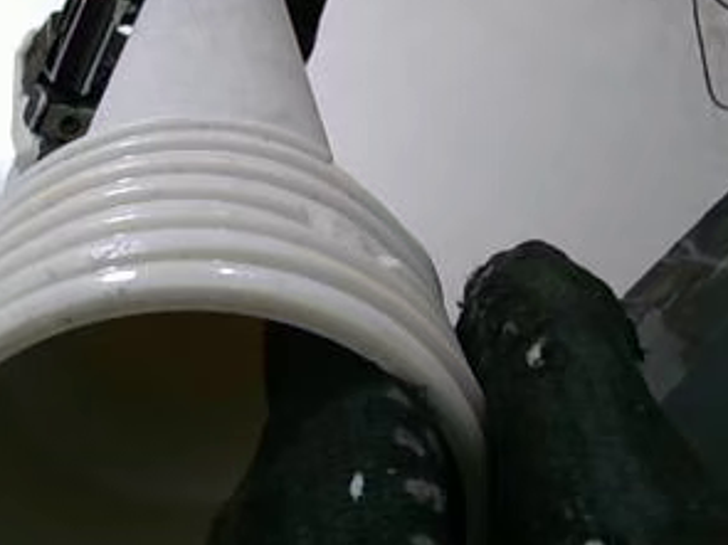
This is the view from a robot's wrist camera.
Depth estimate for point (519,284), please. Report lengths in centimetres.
8.4 cm
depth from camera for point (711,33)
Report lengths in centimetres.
129.6 cm
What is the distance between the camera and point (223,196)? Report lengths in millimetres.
74 mm
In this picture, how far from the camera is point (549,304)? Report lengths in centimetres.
8.0 cm
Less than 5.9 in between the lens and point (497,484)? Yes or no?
yes
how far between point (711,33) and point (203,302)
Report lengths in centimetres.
135.4 cm
